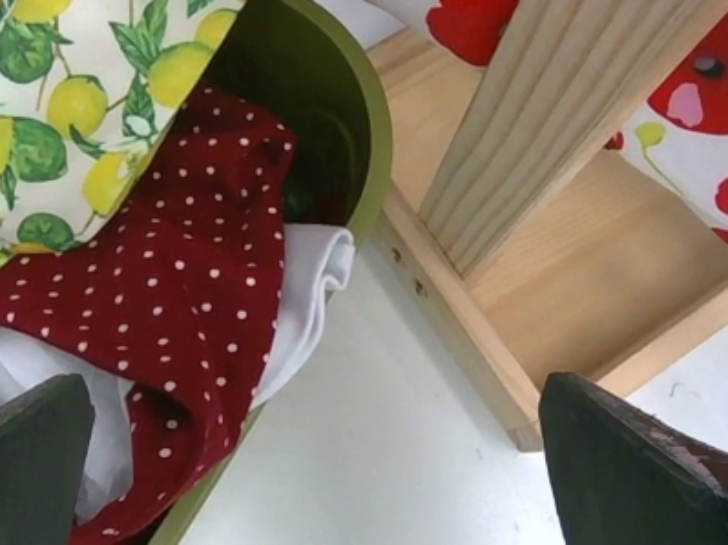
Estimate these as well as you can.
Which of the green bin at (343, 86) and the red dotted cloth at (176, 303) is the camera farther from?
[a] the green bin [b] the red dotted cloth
a
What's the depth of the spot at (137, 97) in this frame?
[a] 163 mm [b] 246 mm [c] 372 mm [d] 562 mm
b
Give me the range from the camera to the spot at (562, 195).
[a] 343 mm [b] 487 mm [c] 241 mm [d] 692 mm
b
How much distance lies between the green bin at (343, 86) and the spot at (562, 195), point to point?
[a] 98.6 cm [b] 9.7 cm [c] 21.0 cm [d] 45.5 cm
c
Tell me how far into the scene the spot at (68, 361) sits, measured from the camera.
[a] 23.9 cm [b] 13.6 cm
a
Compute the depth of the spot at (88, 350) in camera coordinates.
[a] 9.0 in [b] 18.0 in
a
